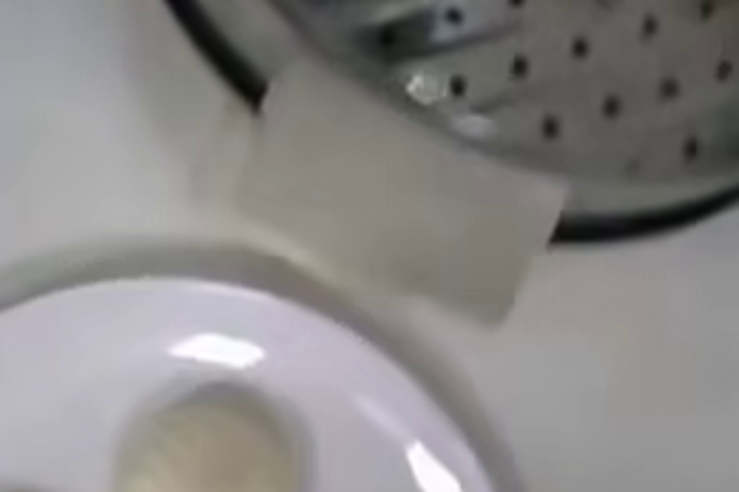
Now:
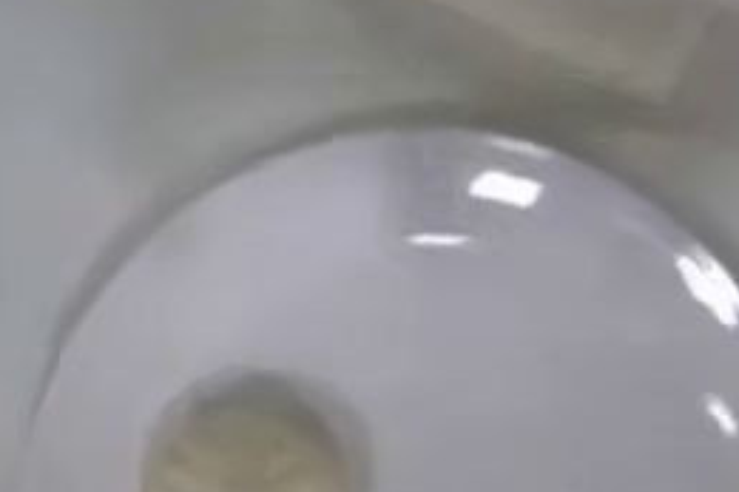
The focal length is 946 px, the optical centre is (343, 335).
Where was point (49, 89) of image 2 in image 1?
out of view
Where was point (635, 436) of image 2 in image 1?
out of view
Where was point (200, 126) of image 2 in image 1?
out of view
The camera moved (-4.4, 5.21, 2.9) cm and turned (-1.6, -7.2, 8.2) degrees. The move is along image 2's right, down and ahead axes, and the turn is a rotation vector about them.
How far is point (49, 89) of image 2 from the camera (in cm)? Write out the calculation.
Same point in image 1: out of view, so can't triangulate
Depth by eye ≈ 39.4 cm
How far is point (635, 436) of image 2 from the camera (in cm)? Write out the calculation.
Same point in image 1: out of view, so can't triangulate
Depth by eye ≈ 39.0 cm
